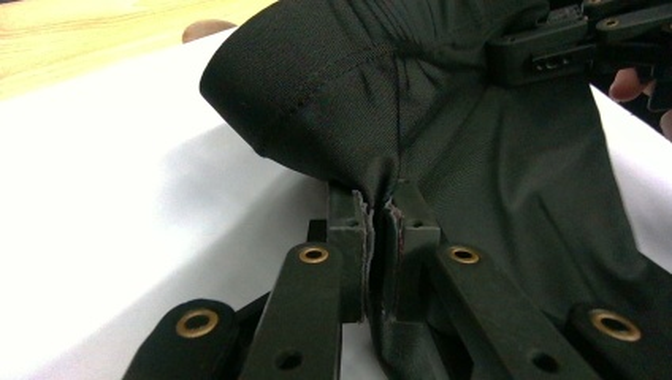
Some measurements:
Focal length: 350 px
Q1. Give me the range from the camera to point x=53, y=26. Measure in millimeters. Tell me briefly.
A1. The camera is separated from point x=53, y=26 by 213 mm.

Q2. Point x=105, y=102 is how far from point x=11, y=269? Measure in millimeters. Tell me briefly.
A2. The direct distance between point x=11, y=269 and point x=105, y=102 works out to 87 mm.

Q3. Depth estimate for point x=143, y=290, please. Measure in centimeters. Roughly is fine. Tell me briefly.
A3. In this image, the depth of point x=143, y=290 is roughly 13 cm.

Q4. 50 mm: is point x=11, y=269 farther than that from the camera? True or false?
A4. true

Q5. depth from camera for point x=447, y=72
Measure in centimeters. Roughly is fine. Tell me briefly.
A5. Point x=447, y=72 has a depth from the camera of 17 cm.

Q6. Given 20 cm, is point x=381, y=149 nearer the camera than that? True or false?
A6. true

